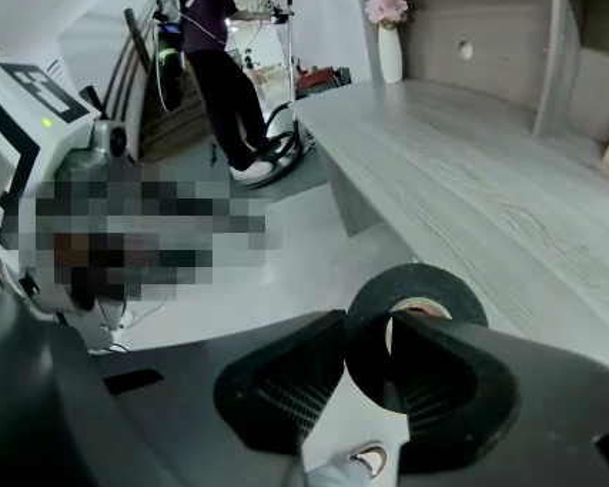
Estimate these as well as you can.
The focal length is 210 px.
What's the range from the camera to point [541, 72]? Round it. 7 inches.
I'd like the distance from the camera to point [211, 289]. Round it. Close to 51 inches.
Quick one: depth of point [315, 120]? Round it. Roughly 19 inches.
